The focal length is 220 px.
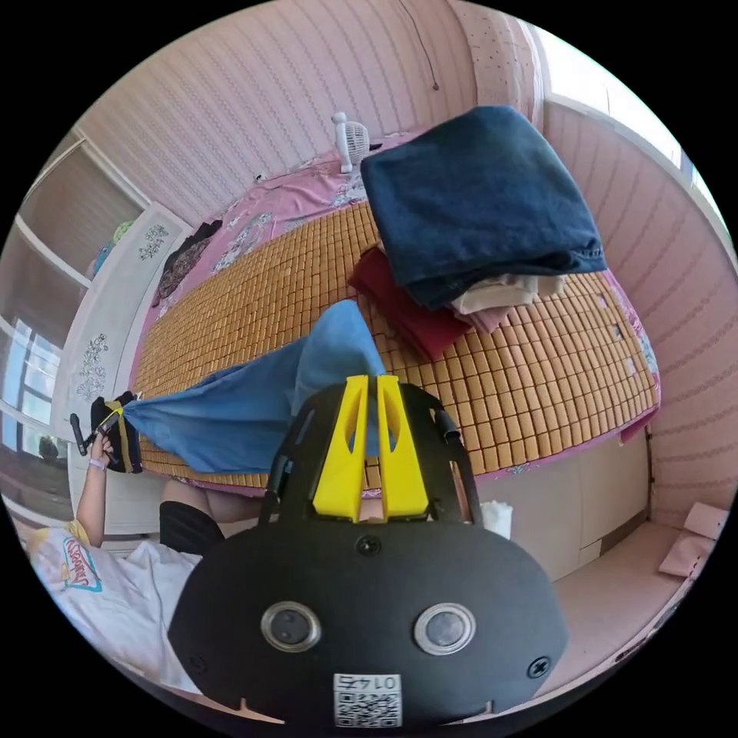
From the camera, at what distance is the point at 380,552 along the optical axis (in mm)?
43

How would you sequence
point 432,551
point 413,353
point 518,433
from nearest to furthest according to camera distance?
point 432,551
point 518,433
point 413,353

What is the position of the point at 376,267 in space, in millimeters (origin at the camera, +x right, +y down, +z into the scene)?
(10, -238, 433)

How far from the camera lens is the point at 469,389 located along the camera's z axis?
411 mm

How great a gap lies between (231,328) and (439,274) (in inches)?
30.39

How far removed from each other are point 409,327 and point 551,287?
270 millimetres

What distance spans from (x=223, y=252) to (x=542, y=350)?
1586mm

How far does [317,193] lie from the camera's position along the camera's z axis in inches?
34.81

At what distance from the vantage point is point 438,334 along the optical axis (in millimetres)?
403

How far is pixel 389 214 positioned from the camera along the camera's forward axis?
27.5cm

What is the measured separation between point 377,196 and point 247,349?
0.593 metres

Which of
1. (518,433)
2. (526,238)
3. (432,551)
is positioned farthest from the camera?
(518,433)

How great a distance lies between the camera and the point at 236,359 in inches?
25.13

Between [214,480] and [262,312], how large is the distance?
0.581 meters

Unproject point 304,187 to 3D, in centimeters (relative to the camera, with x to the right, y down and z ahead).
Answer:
(-40.6, -115.4, 96.9)

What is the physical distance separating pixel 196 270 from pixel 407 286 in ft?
5.133

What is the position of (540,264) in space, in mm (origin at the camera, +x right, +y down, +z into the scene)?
(226, -152, 211)

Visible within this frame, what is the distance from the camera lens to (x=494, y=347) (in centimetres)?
41.8

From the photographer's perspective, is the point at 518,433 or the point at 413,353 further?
the point at 413,353

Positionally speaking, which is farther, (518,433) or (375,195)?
(518,433)

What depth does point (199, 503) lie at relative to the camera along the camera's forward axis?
585 mm

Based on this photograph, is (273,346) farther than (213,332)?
No

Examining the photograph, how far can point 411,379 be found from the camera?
0.454 metres
